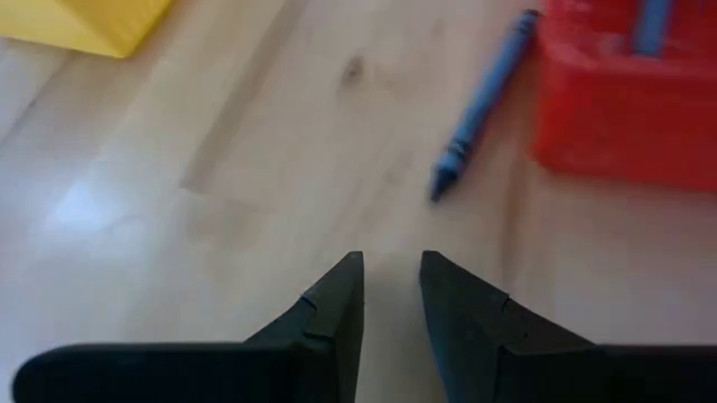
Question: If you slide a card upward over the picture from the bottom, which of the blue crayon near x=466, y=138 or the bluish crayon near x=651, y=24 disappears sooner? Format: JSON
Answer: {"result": "the blue crayon"}

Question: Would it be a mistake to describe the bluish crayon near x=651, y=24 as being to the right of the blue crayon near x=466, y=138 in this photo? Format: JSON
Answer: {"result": "no"}

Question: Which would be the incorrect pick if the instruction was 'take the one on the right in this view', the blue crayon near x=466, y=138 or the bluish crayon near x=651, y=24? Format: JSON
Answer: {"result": "the blue crayon"}

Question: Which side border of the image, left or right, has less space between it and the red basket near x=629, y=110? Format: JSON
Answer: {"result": "right"}

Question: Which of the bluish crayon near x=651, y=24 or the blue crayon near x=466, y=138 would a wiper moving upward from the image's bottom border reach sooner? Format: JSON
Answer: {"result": "the blue crayon"}

